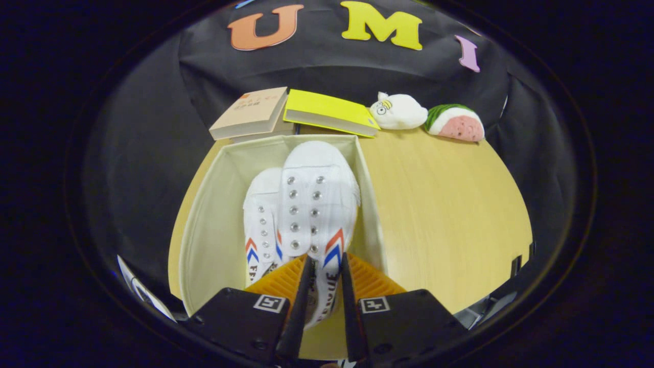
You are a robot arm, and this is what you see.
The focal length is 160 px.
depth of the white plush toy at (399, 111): 40.9 cm
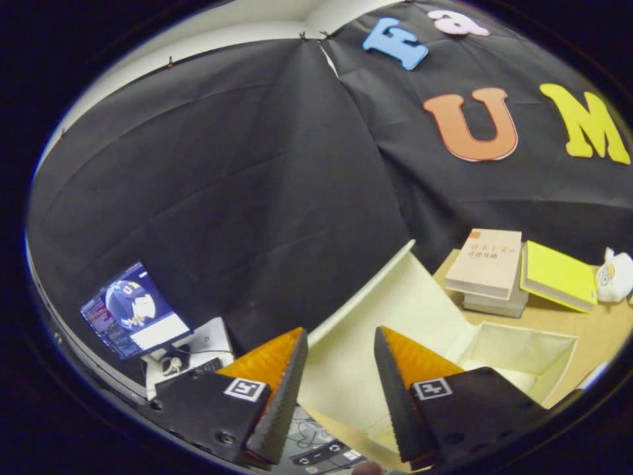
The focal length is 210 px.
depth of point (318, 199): 79.3 cm
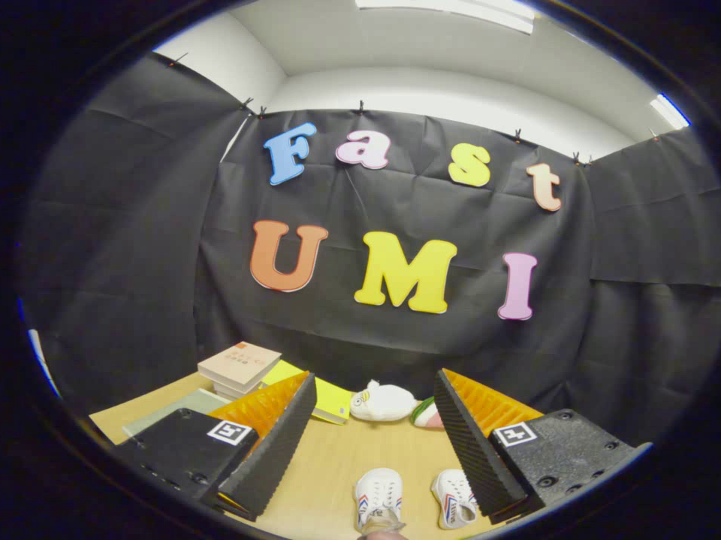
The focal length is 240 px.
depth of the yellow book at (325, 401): 57.6 cm
